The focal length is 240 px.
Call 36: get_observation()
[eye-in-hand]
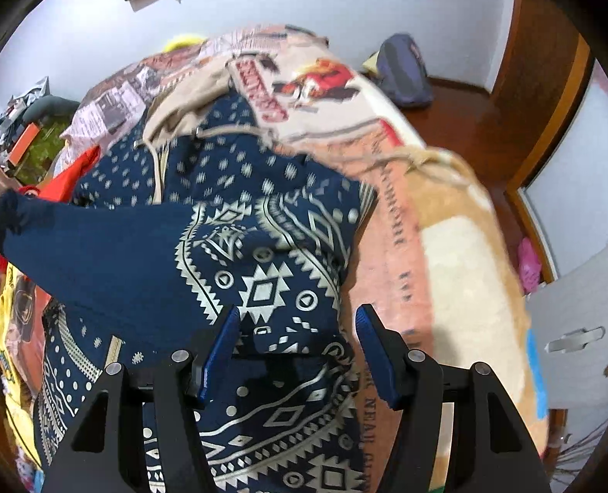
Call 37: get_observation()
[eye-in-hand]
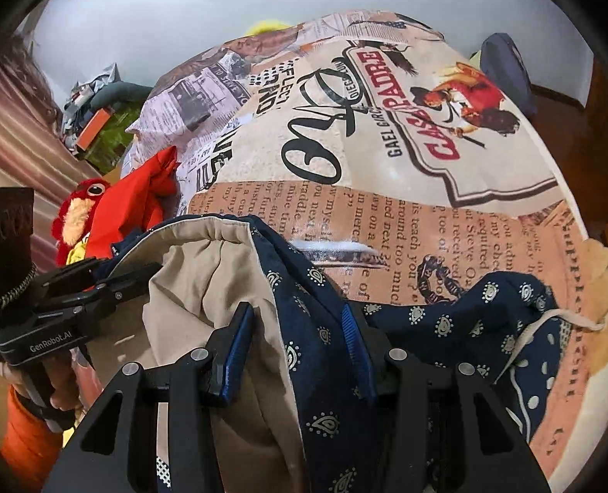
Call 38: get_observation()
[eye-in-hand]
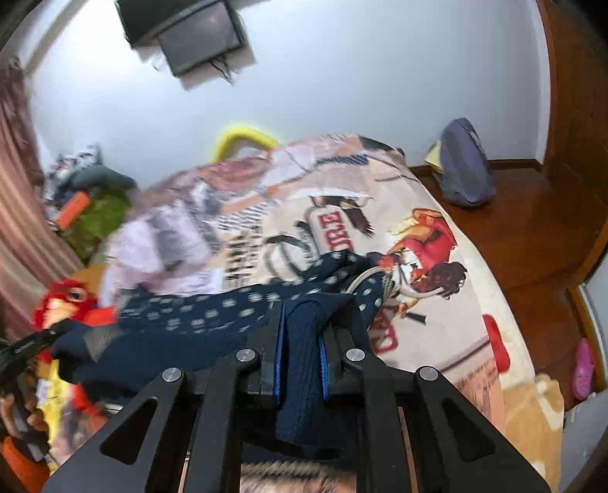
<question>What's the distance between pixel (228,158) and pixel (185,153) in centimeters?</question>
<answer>Approximately 29.3 centimeters.</answer>
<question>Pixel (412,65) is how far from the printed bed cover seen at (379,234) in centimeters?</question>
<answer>Approximately 111.4 centimeters.</answer>
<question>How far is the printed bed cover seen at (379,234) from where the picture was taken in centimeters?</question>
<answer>Approximately 37.7 centimeters.</answer>
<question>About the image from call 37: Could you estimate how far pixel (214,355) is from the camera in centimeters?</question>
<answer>Approximately 7.3 centimeters.</answer>
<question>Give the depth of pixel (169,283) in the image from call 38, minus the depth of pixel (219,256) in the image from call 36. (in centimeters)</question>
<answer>29.6 centimeters.</answer>
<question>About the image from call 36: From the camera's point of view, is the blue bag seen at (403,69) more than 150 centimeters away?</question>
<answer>No.</answer>
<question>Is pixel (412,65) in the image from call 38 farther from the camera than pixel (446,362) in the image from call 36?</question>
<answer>Yes.</answer>
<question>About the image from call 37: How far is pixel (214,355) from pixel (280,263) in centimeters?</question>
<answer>Approximately 5.6 centimeters.</answer>
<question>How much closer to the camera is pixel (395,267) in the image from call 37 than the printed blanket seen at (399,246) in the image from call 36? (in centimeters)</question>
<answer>3.0 centimeters.</answer>
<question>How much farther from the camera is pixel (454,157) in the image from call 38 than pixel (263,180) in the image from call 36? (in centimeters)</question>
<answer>77.7 centimeters.</answer>
